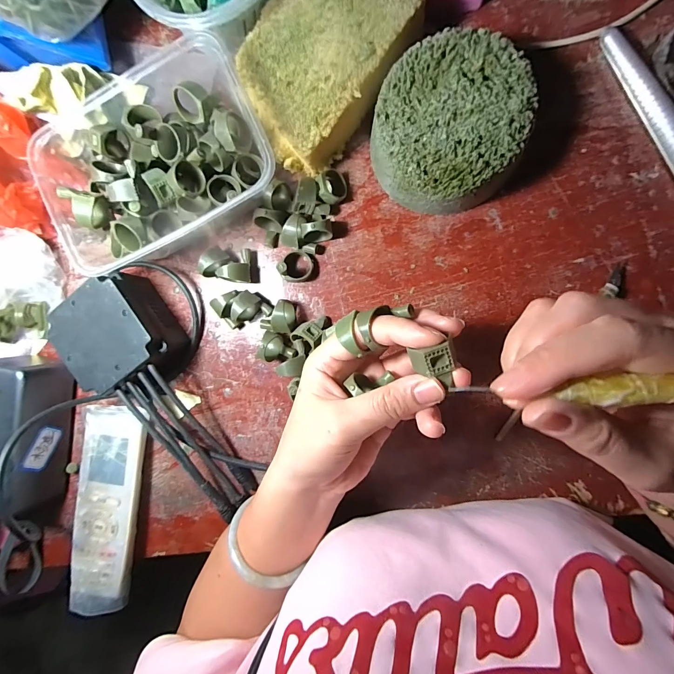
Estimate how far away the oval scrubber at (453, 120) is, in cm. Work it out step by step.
Edges: (452, 27), (451, 214)
Physical span ~ 13.3 cm
Span in the image = sqrt((452 - 451)**2 + (214 - 27)**2) = 187 px
Focal length ~ 340 px
Depth = focal length * physical span / span in the image = 340 * 13.3 / 187 = 24.2 cm
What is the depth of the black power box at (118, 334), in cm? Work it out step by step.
Edges: (101, 277), (166, 372)
Physical span ~ 9.7 cm
Span in the image = sqrt((166 - 101)**2 + (372 - 277)**2) = 115 px
Depth = focal length * physical span / span in the image = 340 * 9.7 / 115 = 28.7 cm
